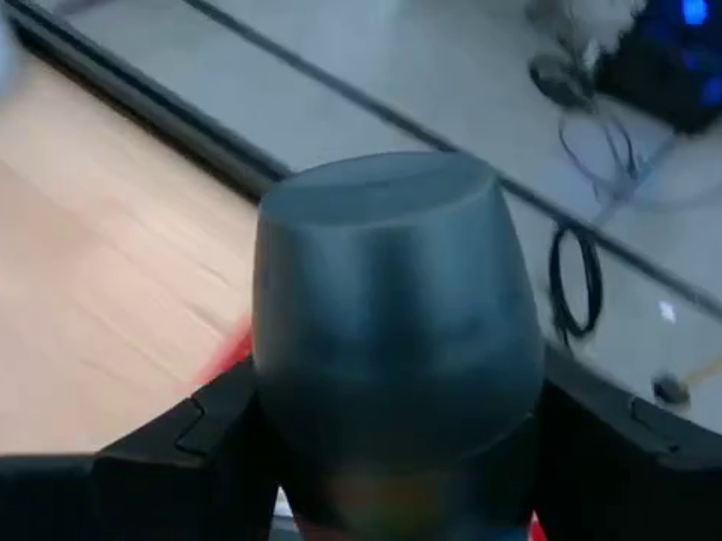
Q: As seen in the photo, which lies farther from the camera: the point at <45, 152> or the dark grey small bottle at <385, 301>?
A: The point at <45, 152>.
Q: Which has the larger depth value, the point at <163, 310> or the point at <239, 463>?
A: The point at <163, 310>.
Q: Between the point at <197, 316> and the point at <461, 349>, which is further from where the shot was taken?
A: The point at <197, 316>.
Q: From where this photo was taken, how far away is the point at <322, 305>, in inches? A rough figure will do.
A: About 3 inches.
